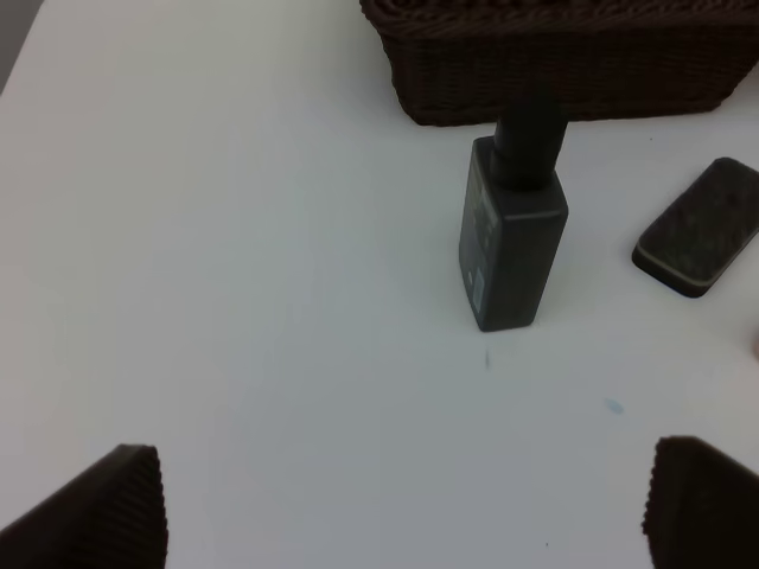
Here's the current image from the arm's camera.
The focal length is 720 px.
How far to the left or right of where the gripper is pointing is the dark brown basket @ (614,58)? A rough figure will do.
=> right: 15 centimeters
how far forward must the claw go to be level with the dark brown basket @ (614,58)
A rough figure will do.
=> 38 centimeters
